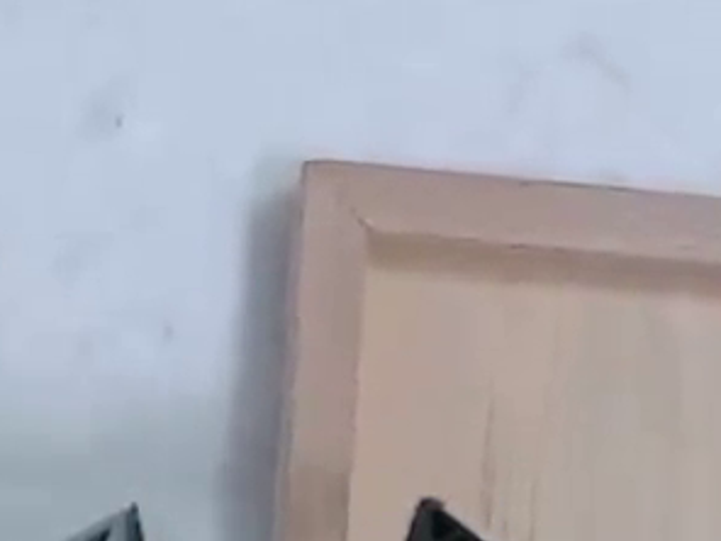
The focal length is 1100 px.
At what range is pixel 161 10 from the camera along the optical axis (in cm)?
16.4

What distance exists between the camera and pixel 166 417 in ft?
0.50

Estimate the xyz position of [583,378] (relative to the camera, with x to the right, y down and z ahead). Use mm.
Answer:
(31, 16, 163)

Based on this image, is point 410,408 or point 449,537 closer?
point 449,537

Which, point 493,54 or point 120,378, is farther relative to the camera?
point 493,54

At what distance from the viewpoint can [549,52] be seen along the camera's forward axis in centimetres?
17.3

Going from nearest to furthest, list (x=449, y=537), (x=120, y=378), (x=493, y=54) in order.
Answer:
(x=449, y=537) → (x=120, y=378) → (x=493, y=54)

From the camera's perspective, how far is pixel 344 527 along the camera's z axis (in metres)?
0.15

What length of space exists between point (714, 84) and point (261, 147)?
0.07 m

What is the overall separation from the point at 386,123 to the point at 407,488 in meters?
0.05

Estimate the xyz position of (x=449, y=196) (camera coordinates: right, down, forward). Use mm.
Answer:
(12, -10, 162)

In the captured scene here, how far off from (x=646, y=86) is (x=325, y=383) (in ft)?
0.22

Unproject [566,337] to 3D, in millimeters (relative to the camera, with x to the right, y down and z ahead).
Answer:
(29, 10, 163)

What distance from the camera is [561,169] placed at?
0.17 m

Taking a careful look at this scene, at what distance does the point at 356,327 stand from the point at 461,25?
0.05 metres

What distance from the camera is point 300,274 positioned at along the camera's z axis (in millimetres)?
155

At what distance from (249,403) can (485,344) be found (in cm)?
3.5

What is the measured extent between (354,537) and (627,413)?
4.3cm

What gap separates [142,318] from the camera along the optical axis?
15.4 centimetres

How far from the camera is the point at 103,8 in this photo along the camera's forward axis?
162 mm

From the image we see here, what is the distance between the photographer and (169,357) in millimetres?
153

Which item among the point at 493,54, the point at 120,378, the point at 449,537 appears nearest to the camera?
the point at 449,537
